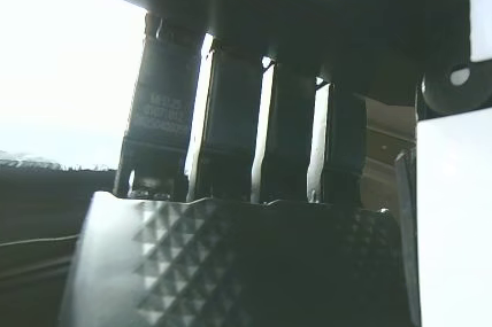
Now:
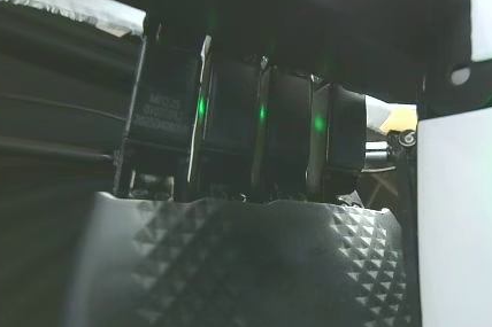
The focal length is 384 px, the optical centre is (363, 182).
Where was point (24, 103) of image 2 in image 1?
out of view
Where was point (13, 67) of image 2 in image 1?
out of view
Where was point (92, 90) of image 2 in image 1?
out of view
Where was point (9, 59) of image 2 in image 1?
out of view
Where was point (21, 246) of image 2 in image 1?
out of view
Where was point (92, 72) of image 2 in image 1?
out of view
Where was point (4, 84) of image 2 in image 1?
out of view
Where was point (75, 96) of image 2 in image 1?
out of view
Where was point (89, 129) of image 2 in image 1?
out of view
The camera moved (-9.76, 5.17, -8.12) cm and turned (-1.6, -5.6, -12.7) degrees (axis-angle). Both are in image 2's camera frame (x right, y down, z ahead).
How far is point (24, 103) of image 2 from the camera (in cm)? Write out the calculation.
In image 1: out of view, so can't triangulate
Depth ≈ 48.2 cm
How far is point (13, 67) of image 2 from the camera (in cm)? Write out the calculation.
In image 1: out of view, so can't triangulate
Depth ≈ 48.6 cm
